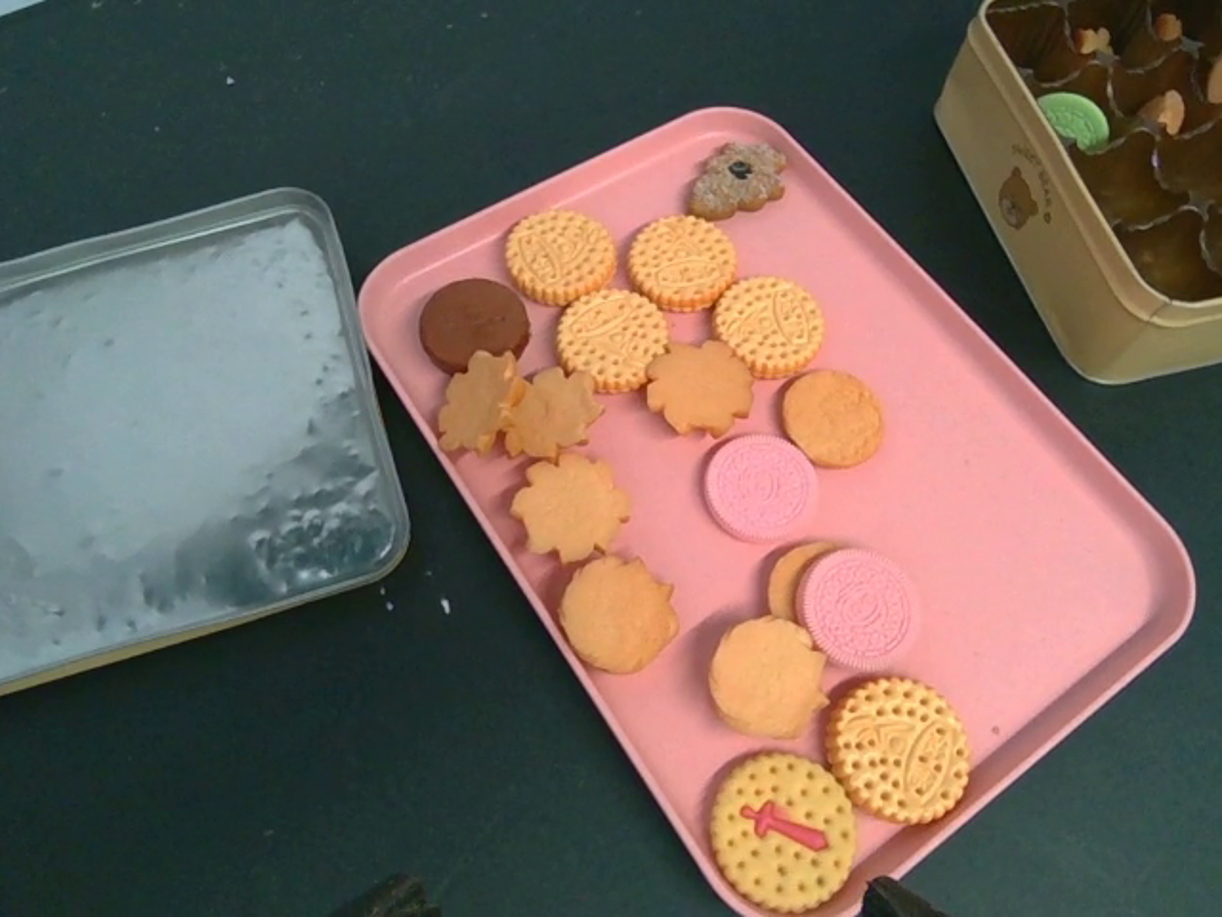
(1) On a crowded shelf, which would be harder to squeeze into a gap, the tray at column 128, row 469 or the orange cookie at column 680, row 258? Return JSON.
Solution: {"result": "the tray"}
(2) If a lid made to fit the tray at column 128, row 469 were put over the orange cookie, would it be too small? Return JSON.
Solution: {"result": "no"}
